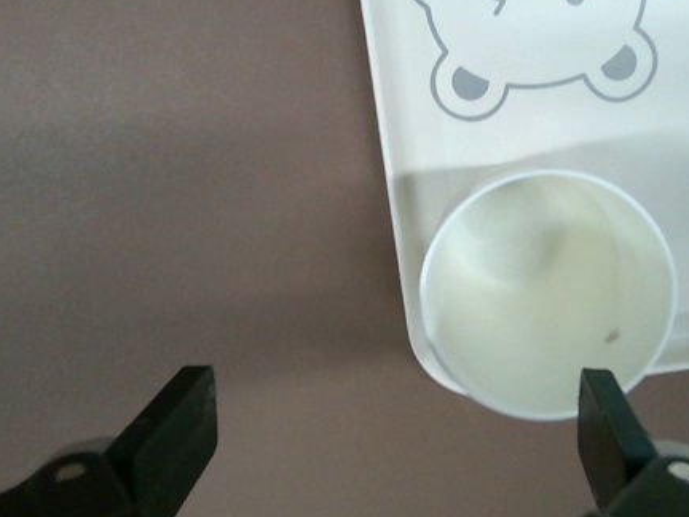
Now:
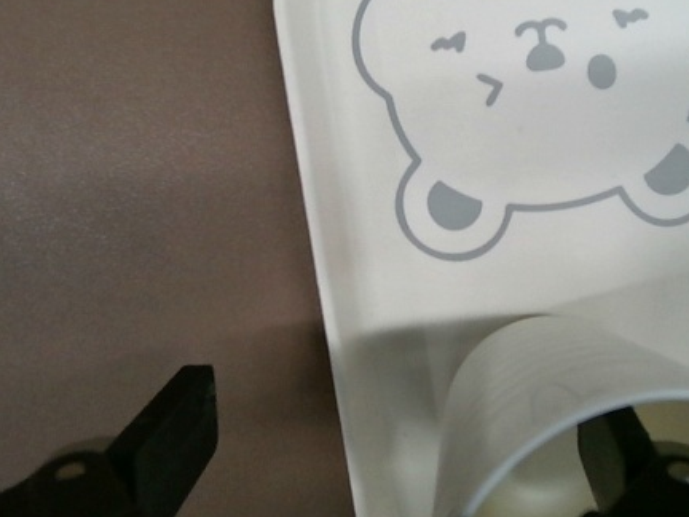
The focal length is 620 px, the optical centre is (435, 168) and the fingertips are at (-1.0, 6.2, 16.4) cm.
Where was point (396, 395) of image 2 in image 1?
[429, 212]
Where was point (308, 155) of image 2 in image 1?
[374, 46]
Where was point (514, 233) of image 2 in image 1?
[510, 103]
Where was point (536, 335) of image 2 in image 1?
[522, 173]
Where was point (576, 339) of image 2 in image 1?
[548, 171]
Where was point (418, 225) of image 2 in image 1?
[445, 96]
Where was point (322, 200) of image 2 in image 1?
[384, 79]
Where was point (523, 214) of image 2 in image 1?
[517, 90]
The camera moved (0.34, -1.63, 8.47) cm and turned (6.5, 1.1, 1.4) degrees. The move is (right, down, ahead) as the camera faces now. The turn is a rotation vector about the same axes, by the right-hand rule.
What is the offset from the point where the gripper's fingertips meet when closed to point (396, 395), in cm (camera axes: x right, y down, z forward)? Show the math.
Same point in image 1: (429, 212)
Lens distortion: small
Without the rotation = (429, 212) rotated by (-6.5, -1.1, -1.4) degrees = (419, 284)
Parallax in y = 284 − 395 = -111 px
Pixels from centre = 284 − 168 = 116 px
Depth = (focal length × move down − pixels from centre × move ahead) / parallax = (620 × (-1.63) − 116 × 8.47) / (-111) = (-1010.6 − 982.52) / (-111) = -1993.12 / (-111) = 18.0 cm
Right of the camera = (x − centre x) × depth / focal length = (396 − 435) × 18.0 / 620 = -1.1 cm
Down from the camera = (y − centre y) × depth / focal length = (395 − 168) × 18.0 / 620 = 6.6 cm
From the fingertips = (right, down, depth) − fingertips = (-1.1, 6.6, 18.0) − (-1.0, 6.2, 16.4) = (-0.1, 0.4, 1.6) cm
Would closing now pinch that exact spot? maybe
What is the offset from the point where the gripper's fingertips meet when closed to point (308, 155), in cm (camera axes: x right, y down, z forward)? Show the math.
Same point in image 1: (374, 46)
Lens distortion: small
Without the rotation = (374, 46) rotated by (-6.5, -1.1, -1.4) degrees = (361, 119)
Parallax in x = 361 − 308 = 53 px
Pixels from centre = 361 − 435 = -74 px
Depth = (focal length × move right − pixels from centre × move ahead) / parallax = (620 × 0.34 − (-74) × 8.47) / 53 = (210.8 − (-626.78)) / 53 = 837.58 / 53 = 15.8 cm
Right of the camera = (x − centre x) × depth / focal length = (308 − 435) × 15.8 / 620 = -3.2 cm
Down from the camera = (y − centre y) × depth / focal length = (155 − 168) × 15.8 / 620 = -0.3 cm
From the fingertips = (right, down, depth) − fingertips = (-3.2, -0.3, 15.8) − (-1.0, 6.2, 16.4) = (-2.2, -6.5, -0.6) cm
Would closing now pinch that exact spot? no
